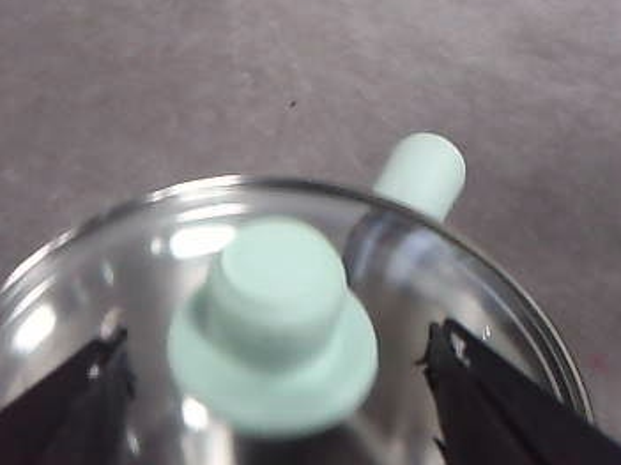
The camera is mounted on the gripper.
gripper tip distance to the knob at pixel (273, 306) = 1.5 in
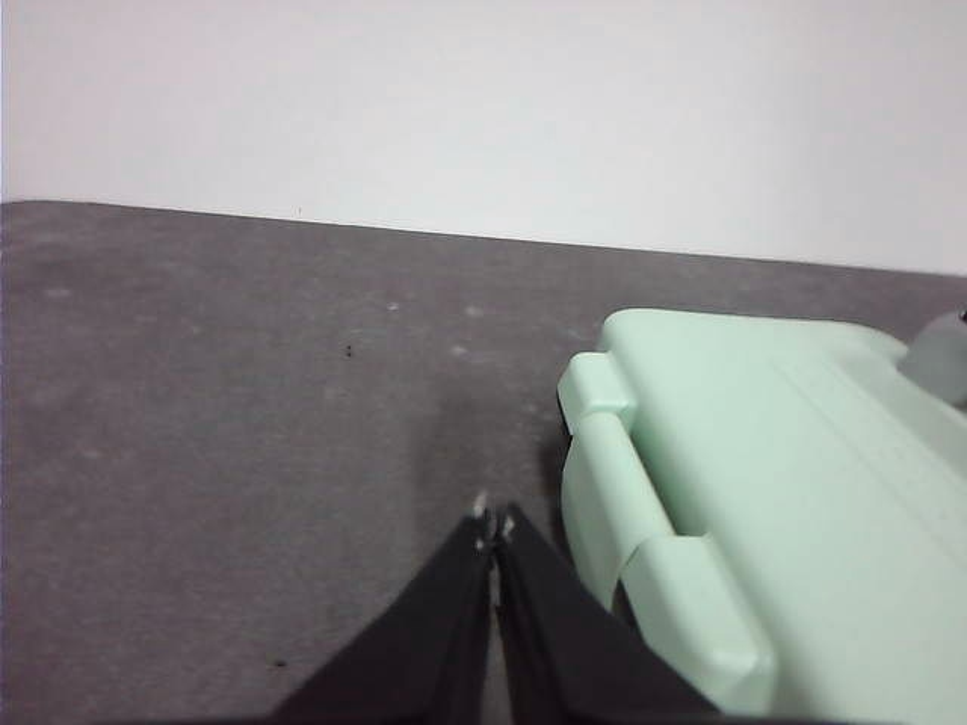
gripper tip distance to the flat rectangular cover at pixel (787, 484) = 5.6 in
